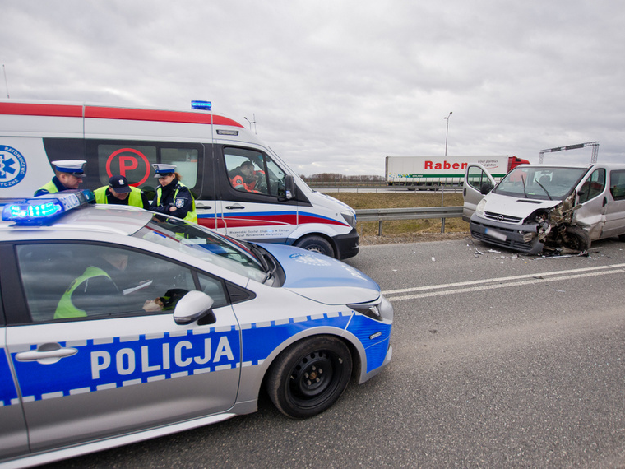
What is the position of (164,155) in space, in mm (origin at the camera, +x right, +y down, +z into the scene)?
(-2101, -1127, 4931)

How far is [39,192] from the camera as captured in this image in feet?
11.9

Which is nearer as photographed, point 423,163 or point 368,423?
point 368,423

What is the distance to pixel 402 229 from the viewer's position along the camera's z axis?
38.9 ft

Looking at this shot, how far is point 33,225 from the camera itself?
6.72 feet

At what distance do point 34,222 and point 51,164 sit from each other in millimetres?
3195

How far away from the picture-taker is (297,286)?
2.44 metres

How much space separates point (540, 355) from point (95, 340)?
3666mm

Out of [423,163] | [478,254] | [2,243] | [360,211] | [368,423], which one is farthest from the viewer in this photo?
[423,163]

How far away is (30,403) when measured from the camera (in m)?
1.80

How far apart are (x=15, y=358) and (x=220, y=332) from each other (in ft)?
3.21

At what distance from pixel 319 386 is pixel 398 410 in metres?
0.63

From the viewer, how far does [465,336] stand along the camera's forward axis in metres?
3.58

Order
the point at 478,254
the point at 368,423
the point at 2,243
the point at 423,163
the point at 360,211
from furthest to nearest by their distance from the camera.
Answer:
the point at 423,163
the point at 360,211
the point at 478,254
the point at 368,423
the point at 2,243

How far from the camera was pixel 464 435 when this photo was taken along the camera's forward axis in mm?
2259

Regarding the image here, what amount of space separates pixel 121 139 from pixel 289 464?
454cm

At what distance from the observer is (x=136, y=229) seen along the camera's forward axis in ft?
7.65

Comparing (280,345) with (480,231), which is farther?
(480,231)

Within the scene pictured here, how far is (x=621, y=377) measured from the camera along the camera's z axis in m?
2.84

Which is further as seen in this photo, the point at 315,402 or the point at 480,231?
the point at 480,231

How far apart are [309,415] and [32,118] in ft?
16.2

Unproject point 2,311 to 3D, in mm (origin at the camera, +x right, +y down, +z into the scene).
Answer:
(-1597, 397, 1823)

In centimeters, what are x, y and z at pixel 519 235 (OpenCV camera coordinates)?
(422, 3, 682)
